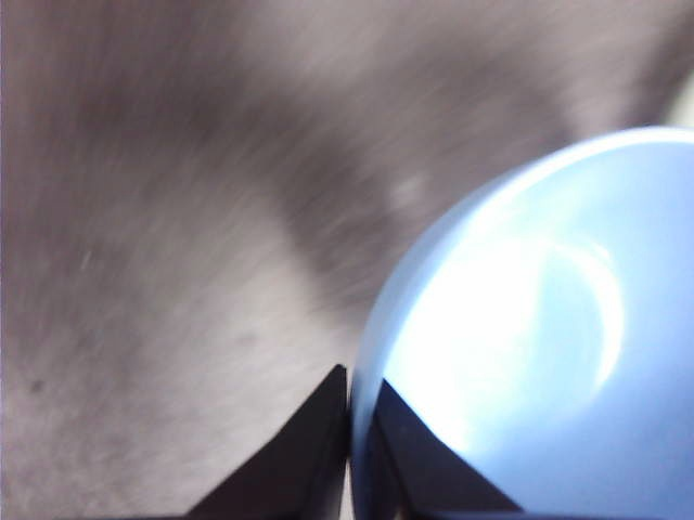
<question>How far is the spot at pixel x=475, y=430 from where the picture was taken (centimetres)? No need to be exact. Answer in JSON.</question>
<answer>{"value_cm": 15}</answer>
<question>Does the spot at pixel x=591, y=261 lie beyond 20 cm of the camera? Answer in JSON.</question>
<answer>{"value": false}</answer>
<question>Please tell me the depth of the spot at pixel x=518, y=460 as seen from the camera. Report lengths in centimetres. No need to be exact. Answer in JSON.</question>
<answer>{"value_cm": 15}</answer>
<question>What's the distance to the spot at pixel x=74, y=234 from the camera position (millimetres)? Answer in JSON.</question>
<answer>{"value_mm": 172}</answer>
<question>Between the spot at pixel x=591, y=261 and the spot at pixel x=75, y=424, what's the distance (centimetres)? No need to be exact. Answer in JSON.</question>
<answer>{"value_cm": 19}</answer>
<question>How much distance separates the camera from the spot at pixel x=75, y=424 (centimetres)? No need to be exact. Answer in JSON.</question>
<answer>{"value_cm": 18}</answer>
